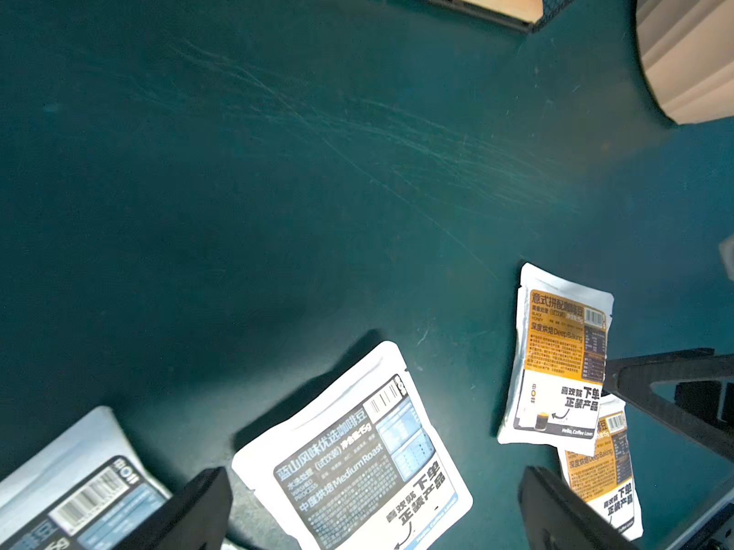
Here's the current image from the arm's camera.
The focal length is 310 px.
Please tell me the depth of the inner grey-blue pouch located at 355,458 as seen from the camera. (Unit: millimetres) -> Roughly 163 mm from the viewpoint.
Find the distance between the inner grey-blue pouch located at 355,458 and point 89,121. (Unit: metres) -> My estimate is 0.186 m.
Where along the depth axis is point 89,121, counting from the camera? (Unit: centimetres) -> I'd estimate 12.9 cm.
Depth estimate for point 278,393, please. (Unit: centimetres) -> About 15.4 cm from the camera.
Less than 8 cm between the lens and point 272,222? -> No.
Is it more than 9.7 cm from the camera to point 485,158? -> Yes.
